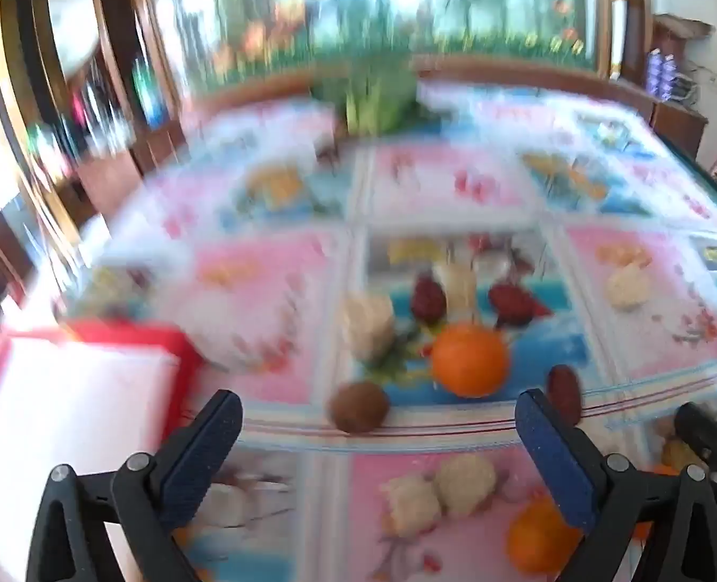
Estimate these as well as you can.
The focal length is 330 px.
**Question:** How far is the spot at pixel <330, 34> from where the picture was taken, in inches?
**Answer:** 35.2

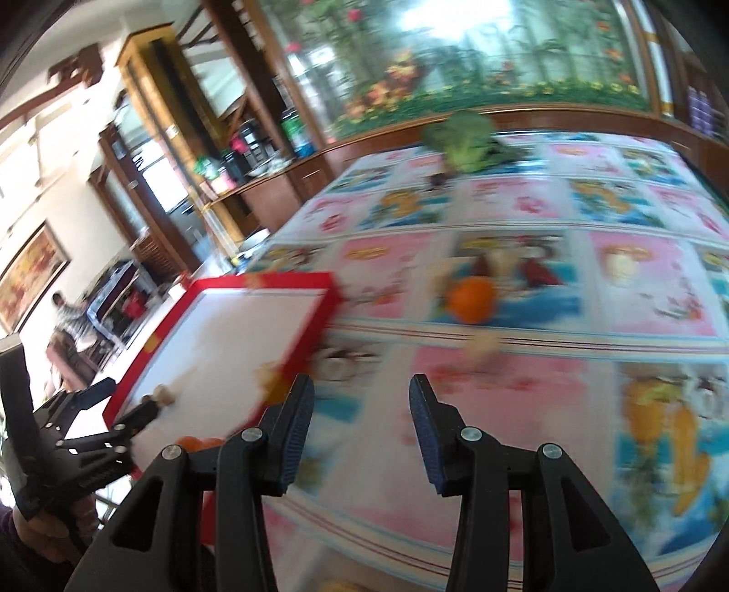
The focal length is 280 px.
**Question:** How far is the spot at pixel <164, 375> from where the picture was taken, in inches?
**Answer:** 10.5

